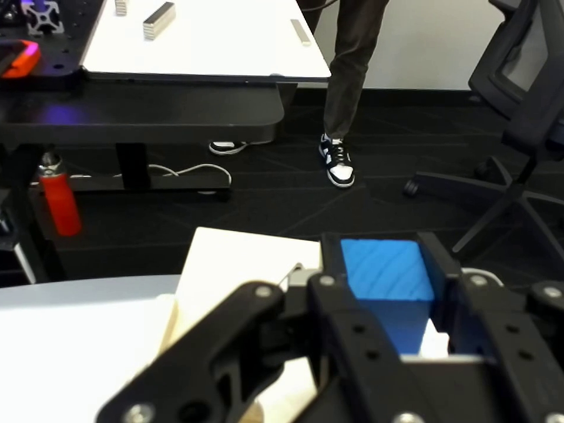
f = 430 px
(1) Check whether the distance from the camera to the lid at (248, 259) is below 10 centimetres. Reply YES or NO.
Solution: NO
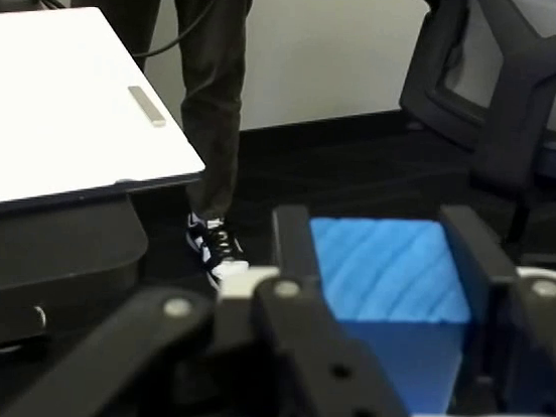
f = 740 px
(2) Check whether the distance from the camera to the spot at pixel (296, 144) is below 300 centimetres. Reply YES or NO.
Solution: YES
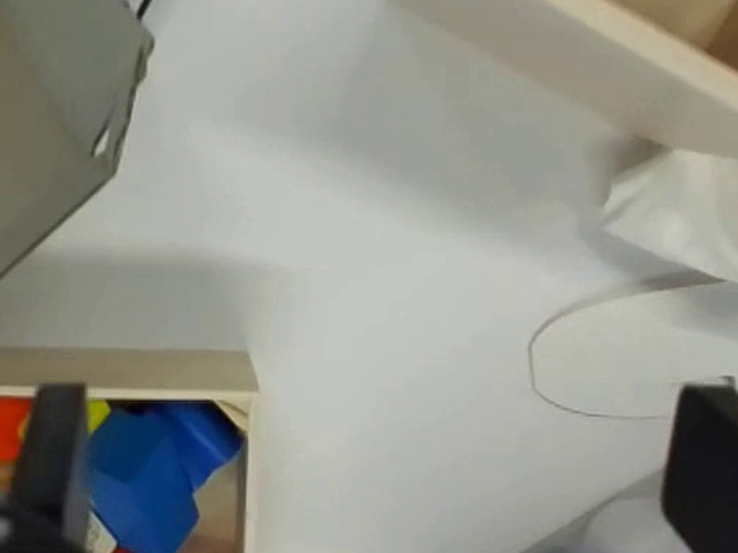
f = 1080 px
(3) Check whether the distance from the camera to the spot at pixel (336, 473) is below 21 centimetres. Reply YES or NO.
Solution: NO
